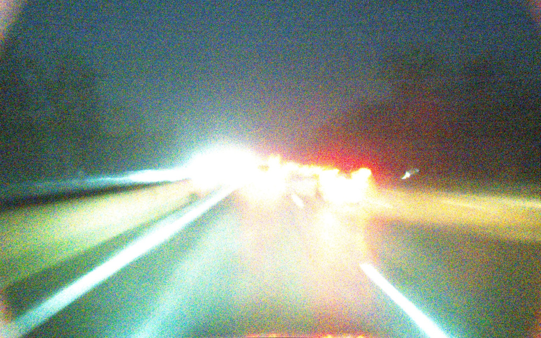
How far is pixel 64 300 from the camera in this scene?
5204mm

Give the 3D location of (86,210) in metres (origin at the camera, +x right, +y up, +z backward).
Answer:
(-3.66, -0.82, -8.81)

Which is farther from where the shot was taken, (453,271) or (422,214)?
(422,214)

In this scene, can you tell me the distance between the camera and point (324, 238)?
990 centimetres

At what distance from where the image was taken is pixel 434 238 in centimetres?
1012

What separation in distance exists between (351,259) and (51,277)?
4613mm

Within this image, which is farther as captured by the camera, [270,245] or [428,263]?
[270,245]

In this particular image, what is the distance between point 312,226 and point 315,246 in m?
3.15

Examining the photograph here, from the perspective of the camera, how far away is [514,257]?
809 cm

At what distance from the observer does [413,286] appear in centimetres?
598

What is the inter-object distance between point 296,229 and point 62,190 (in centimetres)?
647

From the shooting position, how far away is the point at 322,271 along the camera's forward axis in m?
6.78

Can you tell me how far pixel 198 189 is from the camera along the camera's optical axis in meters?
23.5

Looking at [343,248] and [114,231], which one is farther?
[114,231]

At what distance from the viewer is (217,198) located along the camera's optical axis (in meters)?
22.5

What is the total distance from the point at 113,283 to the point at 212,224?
6520mm

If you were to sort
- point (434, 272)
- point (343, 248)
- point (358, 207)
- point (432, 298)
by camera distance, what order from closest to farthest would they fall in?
1. point (432, 298)
2. point (434, 272)
3. point (343, 248)
4. point (358, 207)

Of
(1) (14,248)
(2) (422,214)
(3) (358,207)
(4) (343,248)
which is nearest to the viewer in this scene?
(1) (14,248)

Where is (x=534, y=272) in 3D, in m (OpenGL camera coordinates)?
(3.91, -1.52, -6.85)

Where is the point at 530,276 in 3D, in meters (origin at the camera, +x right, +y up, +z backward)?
(3.69, -1.52, -6.58)

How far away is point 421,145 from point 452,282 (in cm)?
7282

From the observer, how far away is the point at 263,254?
7.88m

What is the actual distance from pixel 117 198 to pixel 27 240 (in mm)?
4215
